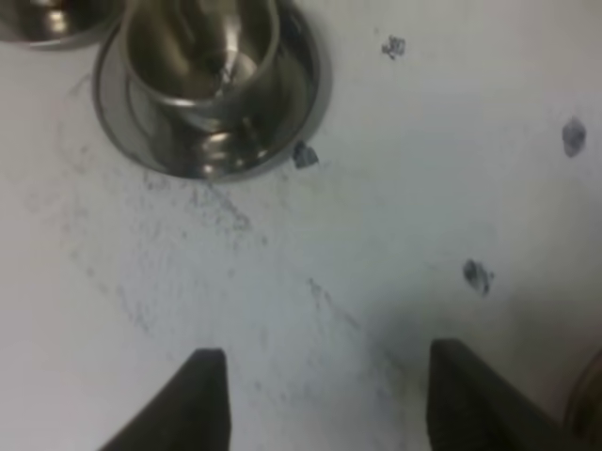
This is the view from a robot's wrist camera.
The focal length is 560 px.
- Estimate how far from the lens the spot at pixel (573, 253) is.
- 21.7 cm.
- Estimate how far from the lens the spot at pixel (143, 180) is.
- 23.5 cm.
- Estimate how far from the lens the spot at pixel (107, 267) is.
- 22.6 cm.
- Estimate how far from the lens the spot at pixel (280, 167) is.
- 23.3 cm.
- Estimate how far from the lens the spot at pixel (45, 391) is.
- 21.5 cm.
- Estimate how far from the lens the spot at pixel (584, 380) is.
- 20.5 cm.
